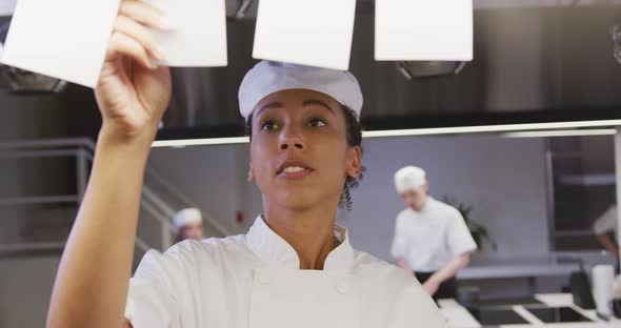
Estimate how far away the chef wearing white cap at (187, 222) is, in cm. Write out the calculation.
Edges: (188, 207), (188, 239)
True size ≈ 20.7 cm
Apparent size = 239 − 207 = 32 px
Focal length ≈ 690 px
Depth = focal length × true size ÷ apparent size = 690 × 20.7 ÷ 32 = 446.3 cm
